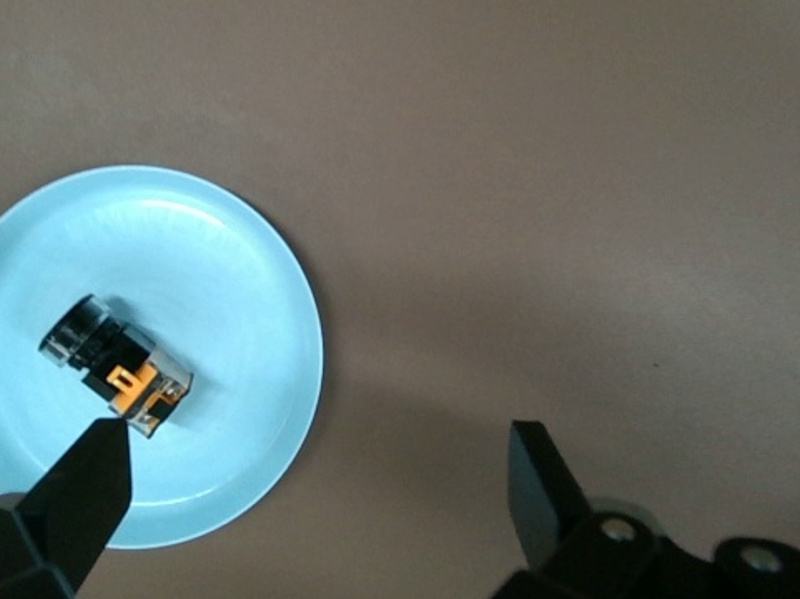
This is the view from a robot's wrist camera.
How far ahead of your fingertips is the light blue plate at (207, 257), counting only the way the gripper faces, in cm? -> 16.4 centimeters.
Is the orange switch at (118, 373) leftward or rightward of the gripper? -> Left.
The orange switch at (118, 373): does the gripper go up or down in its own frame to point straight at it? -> Down.
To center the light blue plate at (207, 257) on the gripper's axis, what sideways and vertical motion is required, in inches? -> Left by 2.6 inches and up by 1.0 inches.
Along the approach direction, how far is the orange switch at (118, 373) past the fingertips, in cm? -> 12.7 centimeters.
